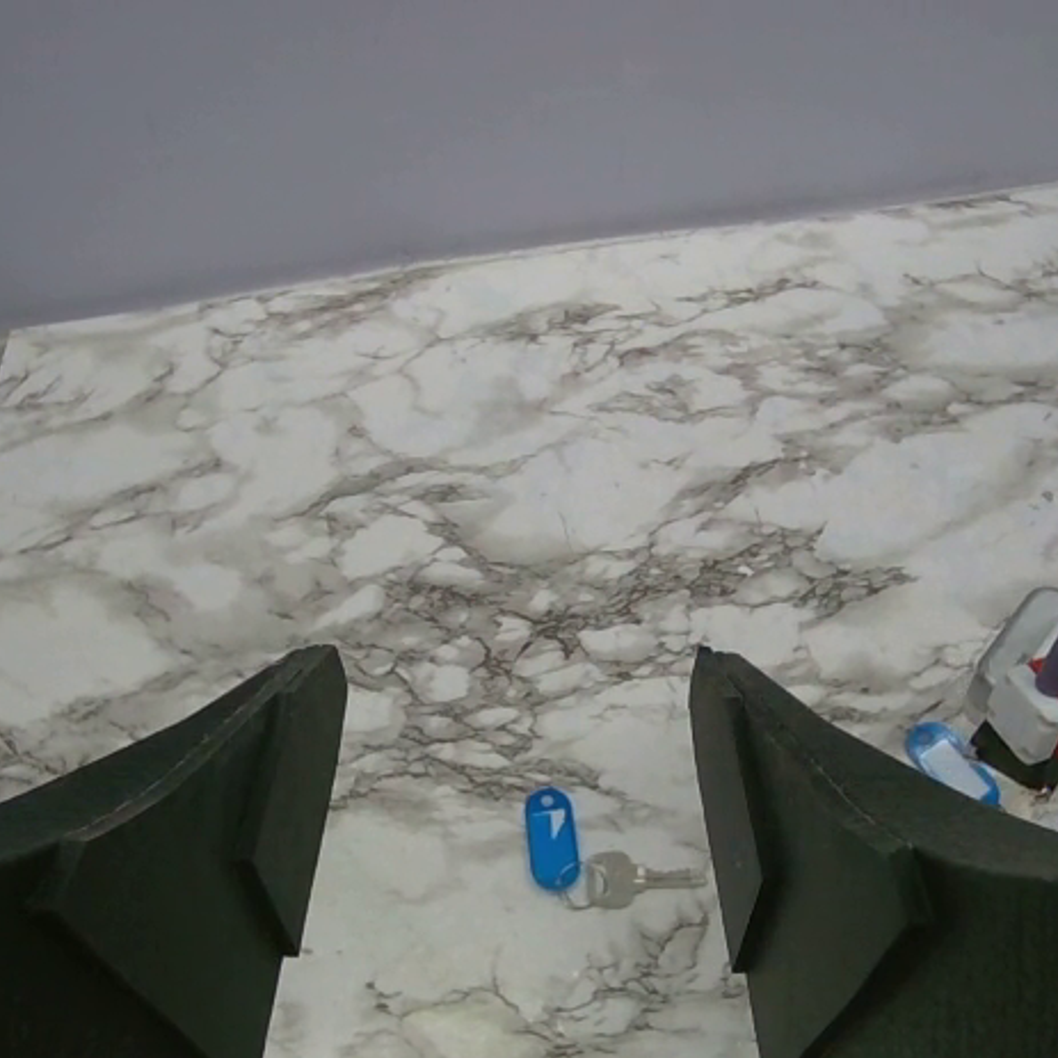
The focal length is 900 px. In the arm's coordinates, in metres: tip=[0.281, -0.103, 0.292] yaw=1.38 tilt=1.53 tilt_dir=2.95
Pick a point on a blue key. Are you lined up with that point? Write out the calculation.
Blue key: pixel (544, 812)
Spot straight below the gripper: (566, 1015)
Offset right in the picture ≈ -0.009 m
Offset up in the picture ≈ 0.086 m
Picture right, in the arm's axes = (cos(yaw), sin(yaw)) = (cos(1.38), sin(1.38)) = (0.190, 0.982)
Picture up, in the arm's axes = (-sin(yaw), cos(yaw)) = (-0.982, 0.190)
Move = offset right × picture right + offset up × picture up = -0.009 × (0.190, 0.982) + 0.086 × (-0.982, 0.190) = (-0.086, 0.008) m
Goal = tip + move = (0.281, -0.103) + (-0.086, 0.008) = (0.195, -0.095) m
Length of the move = √((-0.086)² + 0.008²) = 0.086 m
Lined up (within 0.02 m)? 0.086 ≥ 0.02, so no
